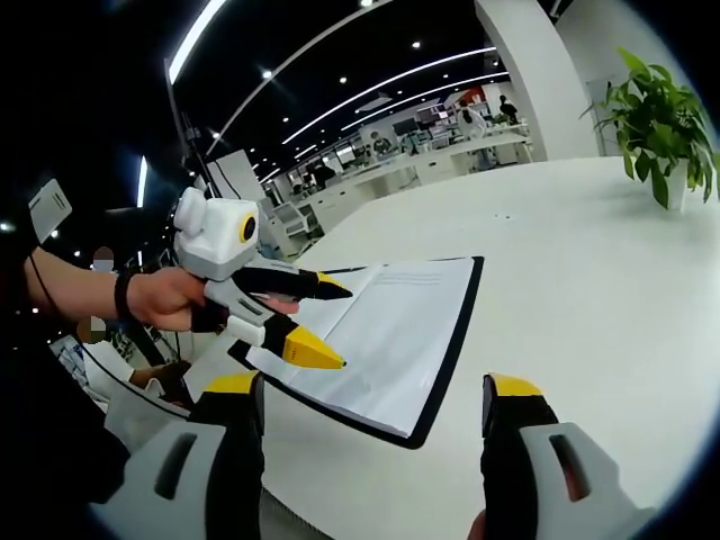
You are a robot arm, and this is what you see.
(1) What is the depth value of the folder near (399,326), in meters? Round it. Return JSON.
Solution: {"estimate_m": 0.3}
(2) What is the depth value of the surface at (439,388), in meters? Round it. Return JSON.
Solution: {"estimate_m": 0.2}
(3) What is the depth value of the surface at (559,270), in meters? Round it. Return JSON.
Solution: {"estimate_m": 0.3}
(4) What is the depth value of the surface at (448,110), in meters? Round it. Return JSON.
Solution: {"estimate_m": 3.9}
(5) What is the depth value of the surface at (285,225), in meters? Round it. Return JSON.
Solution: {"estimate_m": 3.4}
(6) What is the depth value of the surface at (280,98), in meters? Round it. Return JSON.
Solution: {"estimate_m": 3.3}
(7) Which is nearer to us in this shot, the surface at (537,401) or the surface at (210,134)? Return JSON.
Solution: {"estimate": "surface at (537,401)"}
